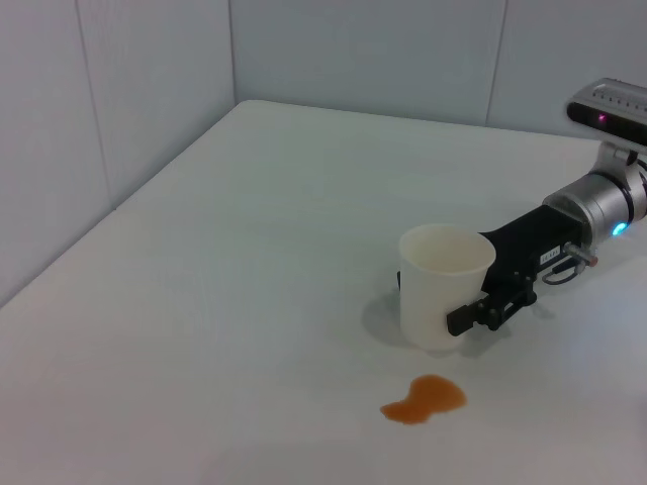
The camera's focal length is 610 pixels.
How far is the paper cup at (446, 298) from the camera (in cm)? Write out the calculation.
Actual size: about 9.8 cm
Endpoints: (446, 224), (446, 350)
Apparent size = 350 - 224 = 126 px
Distance = focal length * actual size / apparent size = 610 * 9.8 / 126 = 47.4 cm
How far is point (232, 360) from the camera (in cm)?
45.9
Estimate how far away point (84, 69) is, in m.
0.542
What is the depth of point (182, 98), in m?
0.741
